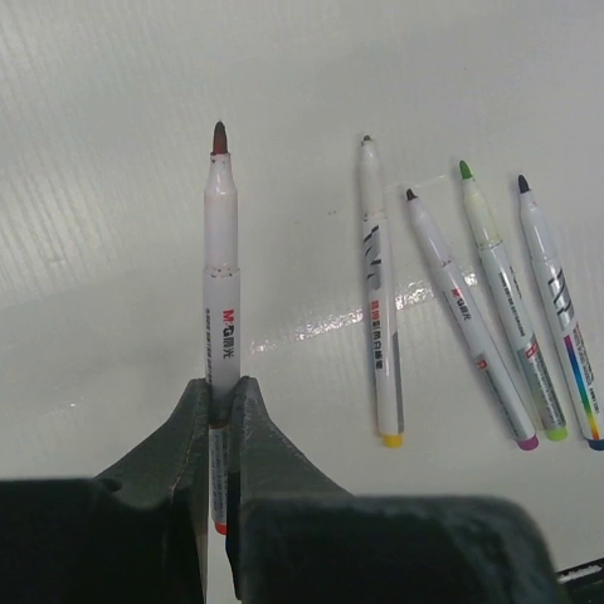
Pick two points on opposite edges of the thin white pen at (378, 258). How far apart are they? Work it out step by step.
Physical size ≈ 12.8 cm
Endpoints: (370, 137), (391, 447)
Size in pixels = √((391 − 370)² + (447 − 137)²) = 311 px
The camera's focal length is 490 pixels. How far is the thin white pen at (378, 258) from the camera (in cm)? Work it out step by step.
Distance = focal length × physical size / size in pixels = 490 × 12.8 / 311 = 20.2 cm
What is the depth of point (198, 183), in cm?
18.3
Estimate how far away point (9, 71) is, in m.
0.167
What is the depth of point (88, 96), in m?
0.171
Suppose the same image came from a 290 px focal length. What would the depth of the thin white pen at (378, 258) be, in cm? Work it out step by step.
Distance = focal length × physical size / size in pixels = 290 × 12.8 / 311 = 11.9 cm
